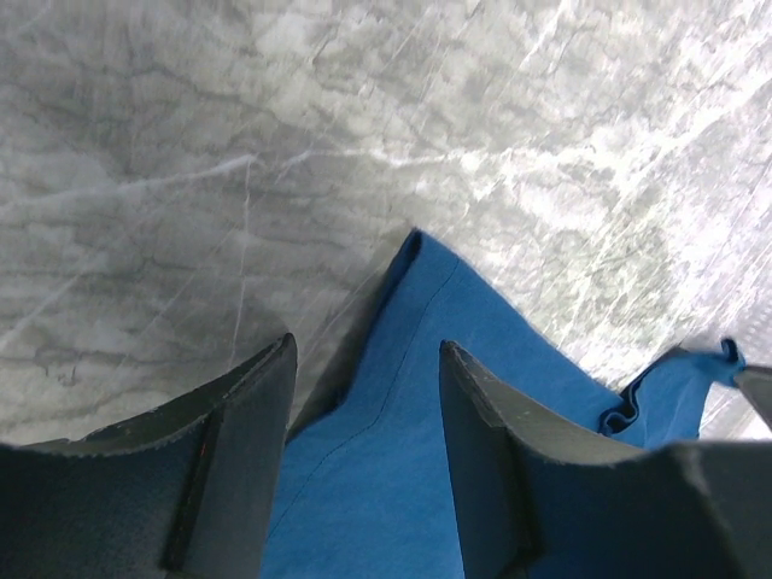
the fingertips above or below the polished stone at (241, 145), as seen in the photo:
below
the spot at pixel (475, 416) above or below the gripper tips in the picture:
below
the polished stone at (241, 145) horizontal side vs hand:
left
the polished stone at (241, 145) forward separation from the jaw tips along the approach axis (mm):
19
